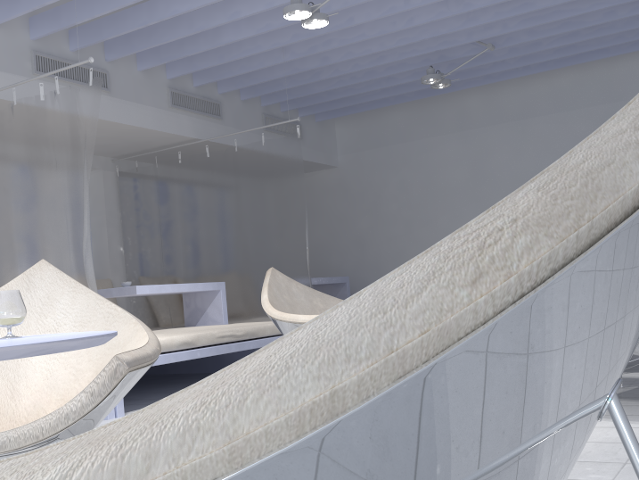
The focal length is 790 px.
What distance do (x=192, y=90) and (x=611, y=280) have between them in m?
6.59

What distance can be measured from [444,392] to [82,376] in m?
2.03

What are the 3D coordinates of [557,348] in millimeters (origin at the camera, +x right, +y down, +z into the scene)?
(134, 61, 451)

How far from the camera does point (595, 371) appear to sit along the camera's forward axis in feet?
1.72

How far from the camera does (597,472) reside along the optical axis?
7.46 ft

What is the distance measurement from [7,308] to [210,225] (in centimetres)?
524

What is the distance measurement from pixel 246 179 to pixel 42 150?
2161mm

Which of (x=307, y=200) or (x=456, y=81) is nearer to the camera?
(x=456, y=81)

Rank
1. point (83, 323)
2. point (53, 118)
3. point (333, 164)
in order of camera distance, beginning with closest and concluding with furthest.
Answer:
point (83, 323)
point (53, 118)
point (333, 164)

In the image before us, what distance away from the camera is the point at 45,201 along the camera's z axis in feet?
14.9

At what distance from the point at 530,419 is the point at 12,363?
7.01ft

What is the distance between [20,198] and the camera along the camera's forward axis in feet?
15.1

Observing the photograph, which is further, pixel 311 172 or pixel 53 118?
pixel 311 172

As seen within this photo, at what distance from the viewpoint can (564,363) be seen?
0.47 meters

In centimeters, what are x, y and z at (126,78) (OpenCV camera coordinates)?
(-149, -125, 609)

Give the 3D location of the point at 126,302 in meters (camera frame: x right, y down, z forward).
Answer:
(-1.78, 0.58, 7.21)

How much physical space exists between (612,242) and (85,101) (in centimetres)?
427

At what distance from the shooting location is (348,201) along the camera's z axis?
29.3 ft

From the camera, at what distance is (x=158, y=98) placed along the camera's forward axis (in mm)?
6385

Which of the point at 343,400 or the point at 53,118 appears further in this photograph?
the point at 53,118

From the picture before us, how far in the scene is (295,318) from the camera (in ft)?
13.2

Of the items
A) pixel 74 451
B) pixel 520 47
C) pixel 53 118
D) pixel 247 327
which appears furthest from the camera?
pixel 520 47

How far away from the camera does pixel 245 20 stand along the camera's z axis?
5.70 meters
